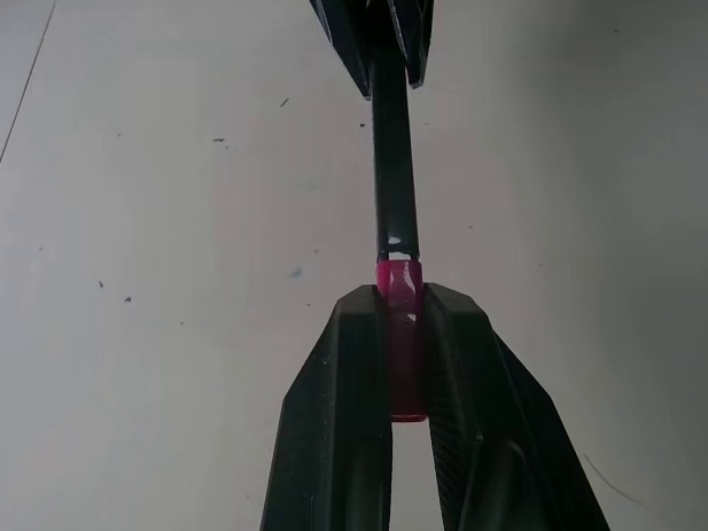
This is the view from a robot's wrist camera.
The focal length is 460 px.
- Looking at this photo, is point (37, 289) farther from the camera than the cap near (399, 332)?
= yes
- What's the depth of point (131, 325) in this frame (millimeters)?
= 175
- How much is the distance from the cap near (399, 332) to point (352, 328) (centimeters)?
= 1.9
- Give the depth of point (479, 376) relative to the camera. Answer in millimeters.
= 67
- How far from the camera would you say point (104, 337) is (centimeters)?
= 17.6
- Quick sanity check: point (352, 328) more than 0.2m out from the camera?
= no
